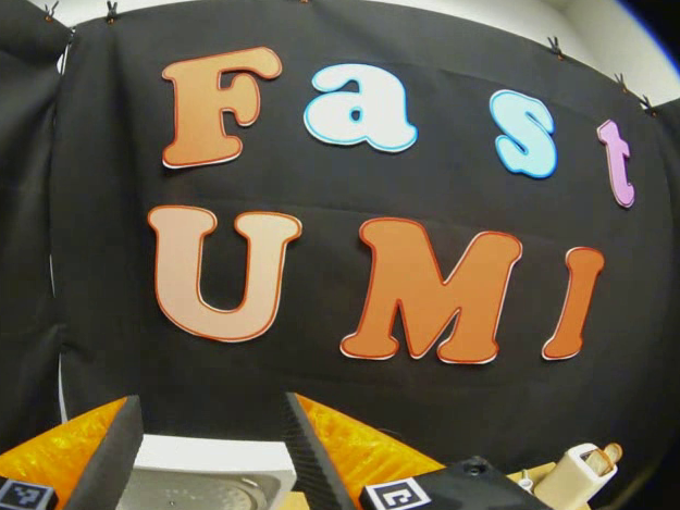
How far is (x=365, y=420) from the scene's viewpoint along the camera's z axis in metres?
0.69

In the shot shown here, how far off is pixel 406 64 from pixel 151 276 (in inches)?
33.35

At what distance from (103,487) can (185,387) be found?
2.438ft

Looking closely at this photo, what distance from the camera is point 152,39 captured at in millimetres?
710

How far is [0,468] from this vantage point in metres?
0.05

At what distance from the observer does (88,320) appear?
27.47 inches

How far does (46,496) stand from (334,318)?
648 millimetres

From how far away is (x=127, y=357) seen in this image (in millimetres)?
704

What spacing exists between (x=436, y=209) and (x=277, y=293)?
1.241 ft

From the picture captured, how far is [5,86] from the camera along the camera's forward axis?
17.48 inches

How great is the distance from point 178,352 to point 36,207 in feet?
1.82

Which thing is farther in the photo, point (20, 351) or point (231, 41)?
point (231, 41)

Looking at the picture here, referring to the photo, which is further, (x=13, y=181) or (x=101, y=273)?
(x=101, y=273)

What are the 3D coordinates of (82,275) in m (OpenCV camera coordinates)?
(-0.635, 0.061, 0.693)

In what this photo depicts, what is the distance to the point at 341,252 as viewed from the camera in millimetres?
685

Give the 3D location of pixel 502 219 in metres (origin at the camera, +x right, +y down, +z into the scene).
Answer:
(0.366, -0.085, 0.708)

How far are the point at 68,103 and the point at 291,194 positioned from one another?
2.377 feet

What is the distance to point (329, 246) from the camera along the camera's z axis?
68.4cm

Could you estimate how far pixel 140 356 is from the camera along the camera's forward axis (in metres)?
0.71

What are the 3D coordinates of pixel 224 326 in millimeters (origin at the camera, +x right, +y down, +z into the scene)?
(-237, 174, 689)

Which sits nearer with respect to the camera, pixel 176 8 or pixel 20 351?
pixel 20 351
